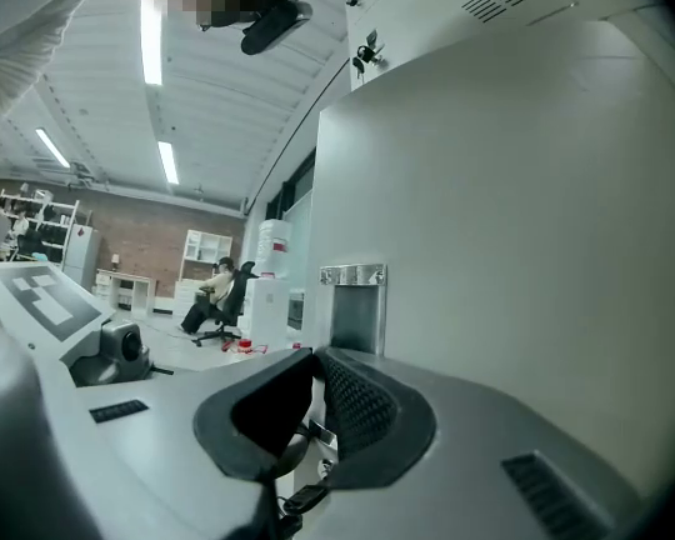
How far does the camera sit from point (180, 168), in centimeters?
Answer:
Approximately 259.9 cm.
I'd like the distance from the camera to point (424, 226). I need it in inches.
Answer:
Approximately 4.0 in.
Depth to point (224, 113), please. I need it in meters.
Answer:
Approximately 1.702 m.
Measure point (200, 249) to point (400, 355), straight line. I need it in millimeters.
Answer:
Approximately 4693 mm.
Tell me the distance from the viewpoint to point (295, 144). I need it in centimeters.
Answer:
Approximately 212.7 cm.
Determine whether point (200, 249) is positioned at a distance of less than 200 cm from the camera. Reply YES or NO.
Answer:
NO.
